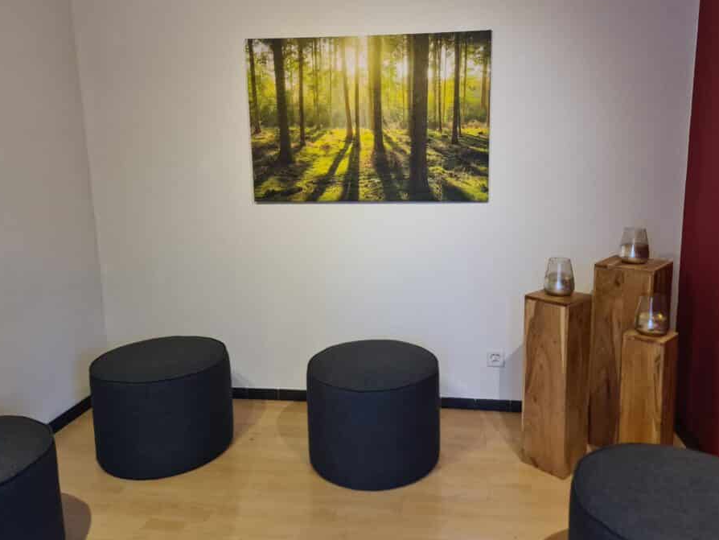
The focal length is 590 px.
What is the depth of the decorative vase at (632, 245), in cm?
265.5
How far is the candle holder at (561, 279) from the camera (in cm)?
257.7
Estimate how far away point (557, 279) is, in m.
2.51
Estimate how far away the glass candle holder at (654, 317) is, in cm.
244.2
